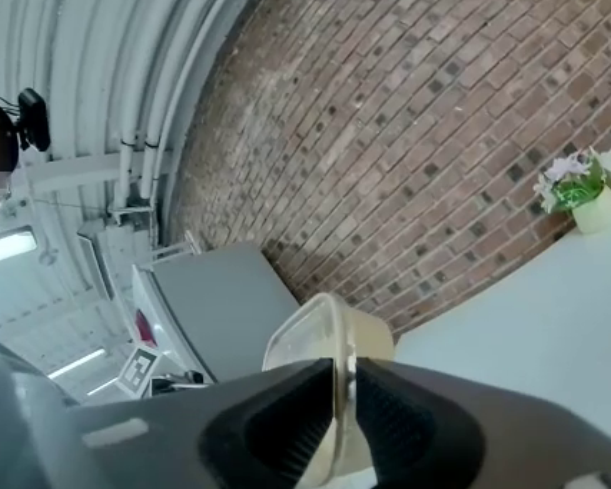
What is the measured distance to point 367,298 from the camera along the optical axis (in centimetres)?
83.2

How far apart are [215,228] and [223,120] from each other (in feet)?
2.193

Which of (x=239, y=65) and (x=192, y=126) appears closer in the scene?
(x=239, y=65)

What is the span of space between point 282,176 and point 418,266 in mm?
684

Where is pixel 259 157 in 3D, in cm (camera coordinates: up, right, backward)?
(41.8, -22.8, -102.3)

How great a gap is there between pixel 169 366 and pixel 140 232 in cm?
216.6

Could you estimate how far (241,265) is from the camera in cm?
95.8

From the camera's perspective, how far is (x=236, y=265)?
0.947m

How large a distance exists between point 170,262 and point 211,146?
2.729ft

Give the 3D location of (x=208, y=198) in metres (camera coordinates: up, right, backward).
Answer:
(0.309, -0.653, -1.409)

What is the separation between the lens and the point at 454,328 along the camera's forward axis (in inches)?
19.92

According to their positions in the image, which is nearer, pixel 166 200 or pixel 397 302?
pixel 397 302

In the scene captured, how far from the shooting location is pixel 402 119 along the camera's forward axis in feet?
1.942

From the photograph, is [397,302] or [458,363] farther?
[397,302]

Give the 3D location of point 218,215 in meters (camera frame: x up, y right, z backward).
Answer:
(0.188, -0.562, -1.371)

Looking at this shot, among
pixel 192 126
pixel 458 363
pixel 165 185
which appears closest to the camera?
pixel 458 363

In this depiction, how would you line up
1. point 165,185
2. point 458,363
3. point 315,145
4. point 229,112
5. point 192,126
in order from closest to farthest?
point 458,363 < point 315,145 < point 229,112 < point 192,126 < point 165,185

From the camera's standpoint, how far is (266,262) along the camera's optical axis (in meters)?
1.054

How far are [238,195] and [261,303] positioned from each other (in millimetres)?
627

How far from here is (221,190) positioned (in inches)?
50.82

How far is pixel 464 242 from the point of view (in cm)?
55.8

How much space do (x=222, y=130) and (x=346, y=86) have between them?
80.0 centimetres

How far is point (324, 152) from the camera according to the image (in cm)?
80.1
